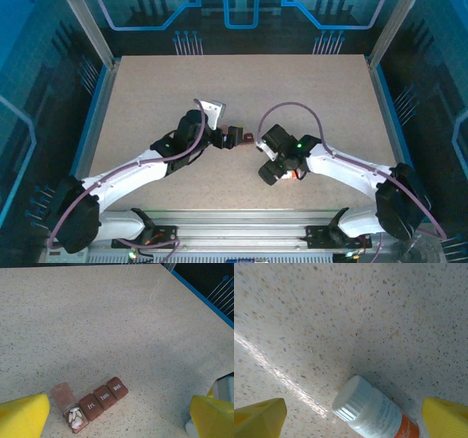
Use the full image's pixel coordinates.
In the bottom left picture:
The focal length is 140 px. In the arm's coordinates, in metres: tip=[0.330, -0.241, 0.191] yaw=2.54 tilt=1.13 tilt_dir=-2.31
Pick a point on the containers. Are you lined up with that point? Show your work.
Containers: at (98, 403)
Going straight down, the gripper lands at: (89, 432)
Offset right in the image ≈ 0.009 m
Offset up in the image ≈ 0.041 m
Image right, in the arm's axes = (cos(yaw), sin(yaw)) = (cos(2.54), sin(2.54)) = (-0.824, 0.566)
Image up, in the arm's axes = (-sin(yaw), cos(yaw)) = (-0.566, -0.824)
Move = offset right * image right + offset up * image up = 0.009 * (-0.824, 0.566) + 0.041 * (-0.566, -0.824) = (-0.031, -0.029) m
Goal = tip + move = (0.330, -0.241) + (-0.031, -0.029) = (0.299, -0.270) m
Length of the move = sqrt((-0.031)^2 + (-0.029)^2) = 0.042 m
Lined up (within 0.02 m)? 0.042 >= 0.02, so no
